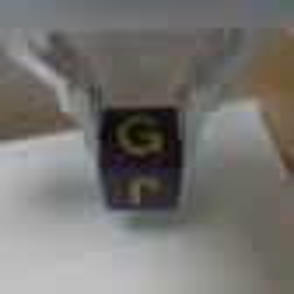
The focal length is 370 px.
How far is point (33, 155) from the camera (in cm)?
24.6
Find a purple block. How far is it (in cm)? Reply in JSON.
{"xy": [145, 162], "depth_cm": 17.8}
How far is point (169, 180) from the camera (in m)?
0.185
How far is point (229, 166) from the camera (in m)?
0.227
